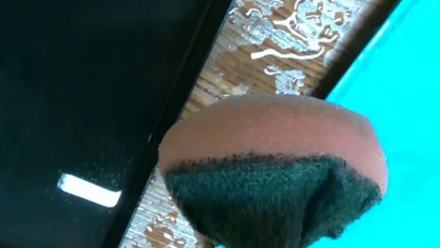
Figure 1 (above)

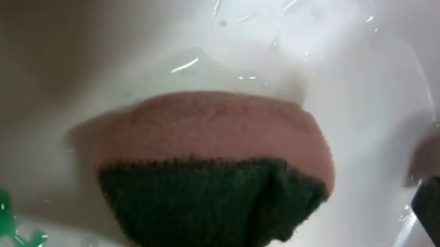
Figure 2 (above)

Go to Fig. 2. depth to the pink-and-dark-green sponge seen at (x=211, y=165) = 69 millimeters.
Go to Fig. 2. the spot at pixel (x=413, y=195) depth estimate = 121 millimeters.
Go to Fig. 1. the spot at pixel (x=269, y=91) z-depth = 205 millimeters.
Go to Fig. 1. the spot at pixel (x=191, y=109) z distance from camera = 208 millimeters.
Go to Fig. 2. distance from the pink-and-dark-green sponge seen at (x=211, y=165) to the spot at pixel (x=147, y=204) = 15 millimeters.
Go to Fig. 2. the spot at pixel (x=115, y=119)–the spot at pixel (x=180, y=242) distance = 33 millimeters.
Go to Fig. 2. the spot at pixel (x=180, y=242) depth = 70 millimeters.
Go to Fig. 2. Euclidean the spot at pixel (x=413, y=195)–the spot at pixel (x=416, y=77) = 46 millimeters.
